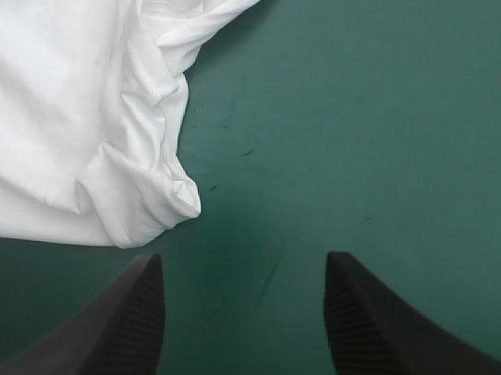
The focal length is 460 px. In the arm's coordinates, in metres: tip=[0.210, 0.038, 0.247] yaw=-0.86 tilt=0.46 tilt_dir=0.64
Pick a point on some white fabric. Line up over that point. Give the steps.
White fabric: at (64, 58)
Spot straight below the gripper: (225, 242)
Error right in the picture: about -0.105 m
Error up in the picture: about 0.114 m
Picture right, in the arm's axes = (cos(yaw), sin(yaw)) = (cos(-0.86), sin(-0.86)) = (0.652, -0.758)
Picture up, in the arm's axes = (-sin(yaw), cos(yaw)) = (0.758, 0.652)
Move = error right * picture right + error up * picture up = -0.105 * (0.652, -0.758) + 0.114 * (0.758, 0.652) = (0.018, 0.154) m
Goal = tip + move = (0.210, 0.038) + (0.018, 0.154) = (0.228, 0.192) m
Distance to move = sqrt(0.018^2 + 0.154^2) = 0.155 m
Lined up before moving (within 0.02 m)? 0.155 >= 0.02, so no
